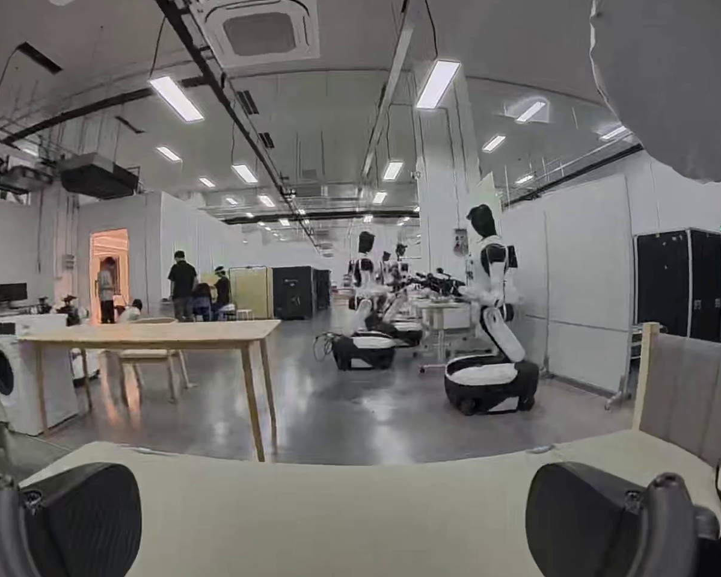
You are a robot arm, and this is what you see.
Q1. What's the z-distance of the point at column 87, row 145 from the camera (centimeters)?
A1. Looks like 555.3 centimeters.

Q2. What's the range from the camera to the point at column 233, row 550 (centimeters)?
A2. Somewhere near 52.9 centimeters.

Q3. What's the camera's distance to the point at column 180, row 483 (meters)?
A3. 0.757 meters from the camera.

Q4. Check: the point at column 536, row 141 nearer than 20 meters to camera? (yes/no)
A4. Yes

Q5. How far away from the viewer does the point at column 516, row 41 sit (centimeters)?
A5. Close to 461.2 centimeters.

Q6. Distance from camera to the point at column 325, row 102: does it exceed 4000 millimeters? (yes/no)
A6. Yes

